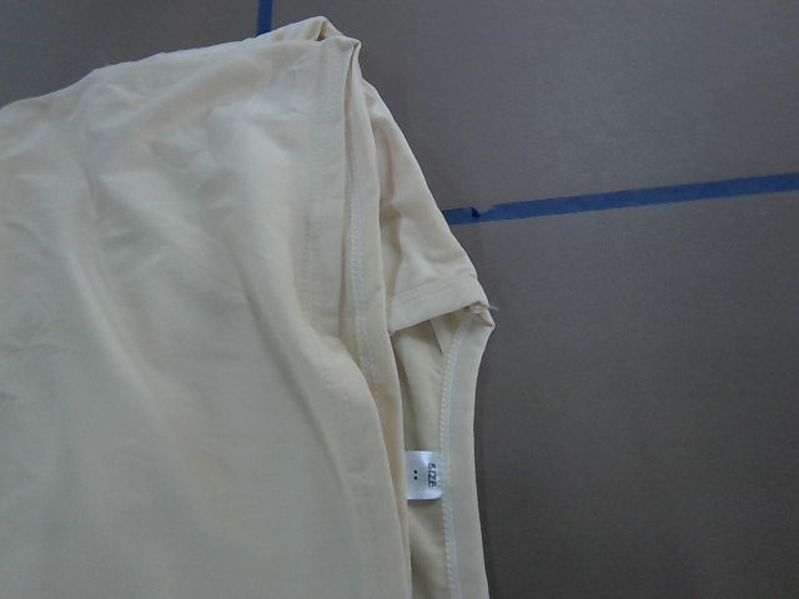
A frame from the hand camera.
Teleop here, how wide is the label so I can set the jaws?
It measures about 0.6 inches.
Tell me the distance between the camera and the label.
The label sits about 10.2 inches away.
